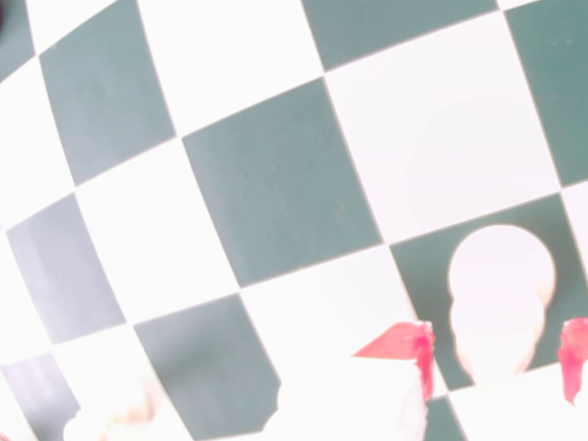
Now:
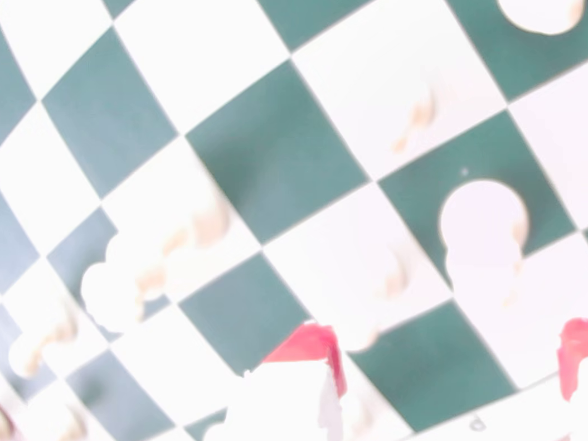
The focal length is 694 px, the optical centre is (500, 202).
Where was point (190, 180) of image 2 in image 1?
[375, 299]
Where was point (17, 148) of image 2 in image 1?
[122, 184]
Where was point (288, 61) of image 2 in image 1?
[550, 196]
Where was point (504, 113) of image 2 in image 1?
out of view
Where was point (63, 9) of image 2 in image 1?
[241, 31]
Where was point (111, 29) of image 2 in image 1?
[311, 83]
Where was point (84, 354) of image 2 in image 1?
out of view
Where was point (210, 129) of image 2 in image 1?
[423, 249]
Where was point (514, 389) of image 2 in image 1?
out of view
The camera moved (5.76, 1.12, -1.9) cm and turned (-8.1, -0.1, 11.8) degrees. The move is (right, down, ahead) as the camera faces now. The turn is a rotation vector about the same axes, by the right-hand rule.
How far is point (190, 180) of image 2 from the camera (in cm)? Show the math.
Same point in image 1: (375, 299)
Lens distortion: too large to triangulate
Depth by eye ≈ 16.4 cm
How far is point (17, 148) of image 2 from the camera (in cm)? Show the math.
Same point in image 1: (122, 184)
Lens distortion: too large to triangulate
Depth by eye ≈ 15.7 cm
